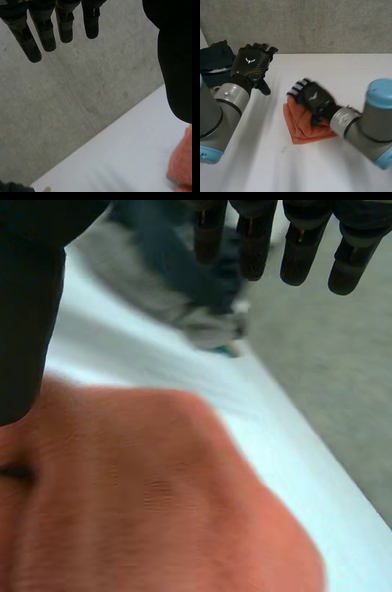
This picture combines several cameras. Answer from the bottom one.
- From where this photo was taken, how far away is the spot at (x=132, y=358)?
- 14.5 inches
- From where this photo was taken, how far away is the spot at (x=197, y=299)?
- 19.1 inches
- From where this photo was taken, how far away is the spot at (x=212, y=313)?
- 20.4 inches
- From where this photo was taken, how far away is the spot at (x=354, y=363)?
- 25.5 inches
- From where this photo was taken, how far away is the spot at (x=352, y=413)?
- 24.8 inches
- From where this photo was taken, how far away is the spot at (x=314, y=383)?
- 27.6 inches
